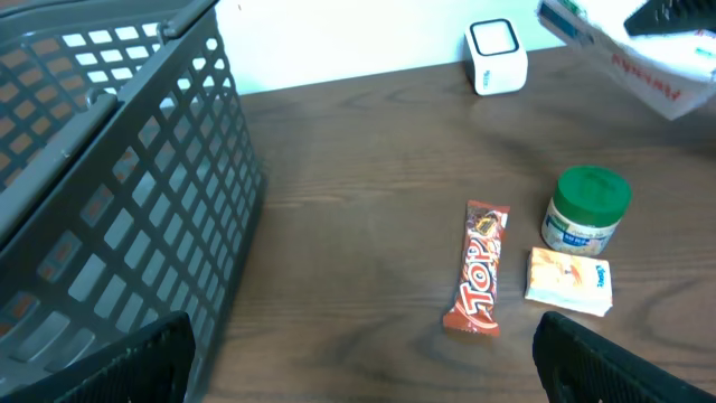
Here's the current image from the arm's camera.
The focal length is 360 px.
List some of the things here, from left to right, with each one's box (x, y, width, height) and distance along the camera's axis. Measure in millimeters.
gray plastic basket: [0, 0, 265, 397]; 260 mm
red chocolate bar: [443, 200, 66, 136]; 366 mm
white cube device: [463, 19, 65, 76]; 604 mm
white and yellow packet: [525, 247, 87, 70]; 357 mm
jar with green lid: [541, 166, 91, 90]; 354 mm

